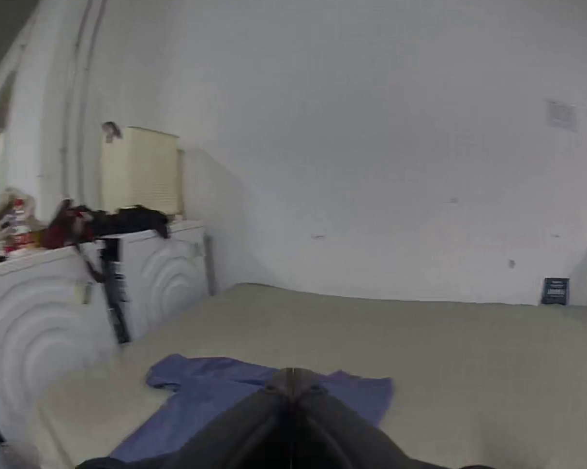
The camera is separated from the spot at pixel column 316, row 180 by 1.3 m.
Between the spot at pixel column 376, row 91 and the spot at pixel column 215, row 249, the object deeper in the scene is the spot at pixel column 215, row 249.
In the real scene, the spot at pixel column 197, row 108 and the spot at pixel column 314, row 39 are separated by 0.8 m, point to point.
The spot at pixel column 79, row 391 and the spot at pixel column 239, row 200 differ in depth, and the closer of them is the spot at pixel column 79, row 391.
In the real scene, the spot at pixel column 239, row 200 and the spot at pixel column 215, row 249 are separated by 0.3 m, point to point.
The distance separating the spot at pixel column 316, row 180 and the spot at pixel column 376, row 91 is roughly 0.5 m.
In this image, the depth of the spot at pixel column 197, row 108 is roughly 1.5 m.
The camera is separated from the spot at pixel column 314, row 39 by 1.2 m.
